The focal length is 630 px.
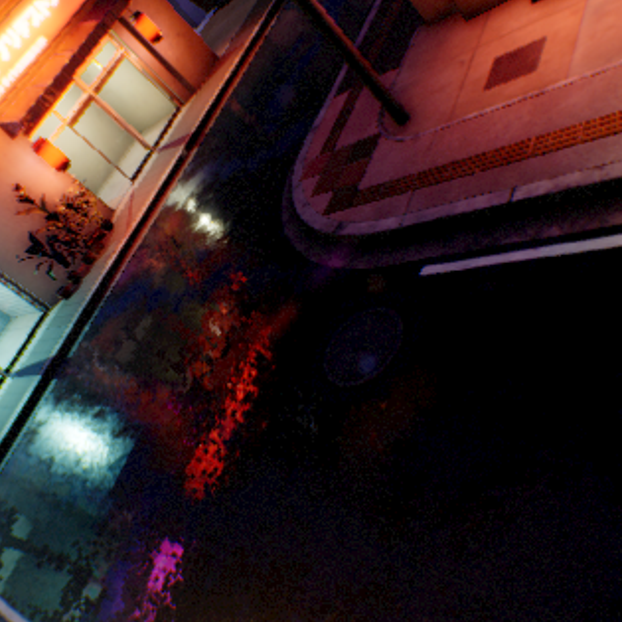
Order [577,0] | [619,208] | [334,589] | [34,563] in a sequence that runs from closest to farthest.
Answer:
[334,589]
[619,208]
[577,0]
[34,563]

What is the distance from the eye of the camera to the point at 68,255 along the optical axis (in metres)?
14.8

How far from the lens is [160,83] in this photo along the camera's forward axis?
58.8 ft

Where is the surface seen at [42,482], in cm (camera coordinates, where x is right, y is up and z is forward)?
(-457, -288, 1032)

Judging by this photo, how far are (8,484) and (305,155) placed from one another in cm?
800

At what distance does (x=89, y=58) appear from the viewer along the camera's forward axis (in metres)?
16.4

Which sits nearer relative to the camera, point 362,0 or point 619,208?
point 619,208

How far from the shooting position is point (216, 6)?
2506cm

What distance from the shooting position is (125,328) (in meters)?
11.9

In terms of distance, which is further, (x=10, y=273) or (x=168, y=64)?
(x=168, y=64)

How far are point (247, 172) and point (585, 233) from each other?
25.0ft

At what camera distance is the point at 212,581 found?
21.6ft

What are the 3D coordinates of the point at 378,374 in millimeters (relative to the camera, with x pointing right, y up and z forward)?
(640, -627, 6825)

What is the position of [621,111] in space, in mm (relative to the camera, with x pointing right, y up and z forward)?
(2927, 1962, 6506)

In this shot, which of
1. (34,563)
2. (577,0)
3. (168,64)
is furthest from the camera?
(168,64)

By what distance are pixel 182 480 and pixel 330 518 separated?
2.52 m

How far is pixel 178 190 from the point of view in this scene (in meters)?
14.7

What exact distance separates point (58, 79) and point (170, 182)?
3.78 meters

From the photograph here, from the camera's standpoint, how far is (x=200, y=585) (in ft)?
21.8

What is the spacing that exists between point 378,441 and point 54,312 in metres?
11.1

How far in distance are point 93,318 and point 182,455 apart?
623 cm

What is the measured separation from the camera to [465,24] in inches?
382

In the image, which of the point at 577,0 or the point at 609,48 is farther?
the point at 577,0
